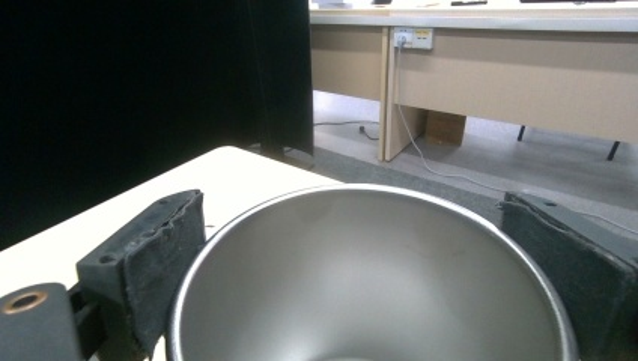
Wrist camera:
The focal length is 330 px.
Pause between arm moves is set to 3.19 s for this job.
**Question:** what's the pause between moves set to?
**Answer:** The pause between moves is set to 3.19 s.

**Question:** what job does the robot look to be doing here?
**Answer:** It seems to be grasping or placing a metal cup or bowl at the table.

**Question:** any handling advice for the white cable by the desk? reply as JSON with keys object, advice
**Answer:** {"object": "white cable", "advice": "Leave it plugged in and avoid pulling or snagging it; if it must be unplugged, hold the plug rather than the cord."}

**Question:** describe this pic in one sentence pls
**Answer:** A round, open silver metal container sits between two black gripper jaws above a white table, with a dark panel or curtain on the left and office desks behind.

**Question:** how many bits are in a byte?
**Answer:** Eight bits

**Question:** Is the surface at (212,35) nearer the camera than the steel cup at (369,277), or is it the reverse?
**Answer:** steel cup at (369,277)

